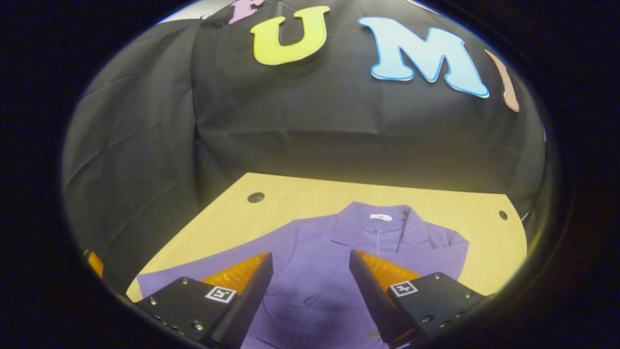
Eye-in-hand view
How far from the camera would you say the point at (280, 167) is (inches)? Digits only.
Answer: 23.4
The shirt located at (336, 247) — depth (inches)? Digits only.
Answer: 11.4
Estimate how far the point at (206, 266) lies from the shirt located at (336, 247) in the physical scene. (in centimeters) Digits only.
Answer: 27.3
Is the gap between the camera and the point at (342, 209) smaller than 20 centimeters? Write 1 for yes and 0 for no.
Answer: 0
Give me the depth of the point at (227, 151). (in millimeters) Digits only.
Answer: 658
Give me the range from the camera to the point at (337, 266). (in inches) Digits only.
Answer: 9.8
